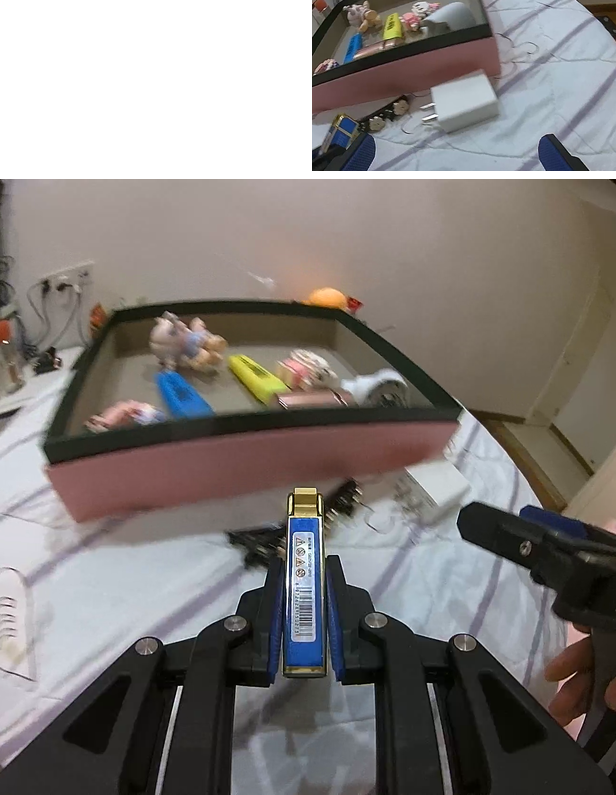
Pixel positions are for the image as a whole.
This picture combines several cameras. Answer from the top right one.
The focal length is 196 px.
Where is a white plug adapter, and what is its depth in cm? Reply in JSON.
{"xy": [463, 103], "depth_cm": 15.5}
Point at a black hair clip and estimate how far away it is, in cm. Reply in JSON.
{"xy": [382, 117], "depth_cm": 18.9}
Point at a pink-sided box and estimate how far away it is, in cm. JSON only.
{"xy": [408, 75], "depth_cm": 18.0}
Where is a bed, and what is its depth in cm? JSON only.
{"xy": [538, 66], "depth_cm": 18.1}
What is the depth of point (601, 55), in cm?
16.5
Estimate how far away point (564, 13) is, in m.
0.22
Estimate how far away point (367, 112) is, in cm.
20.4
